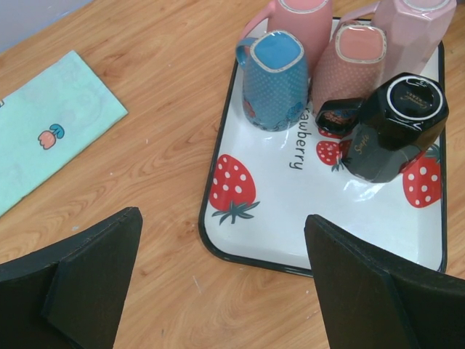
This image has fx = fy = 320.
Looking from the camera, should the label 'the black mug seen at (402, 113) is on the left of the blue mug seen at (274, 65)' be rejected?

yes

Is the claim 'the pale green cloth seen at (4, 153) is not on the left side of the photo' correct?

no

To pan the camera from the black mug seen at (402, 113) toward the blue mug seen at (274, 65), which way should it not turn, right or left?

right

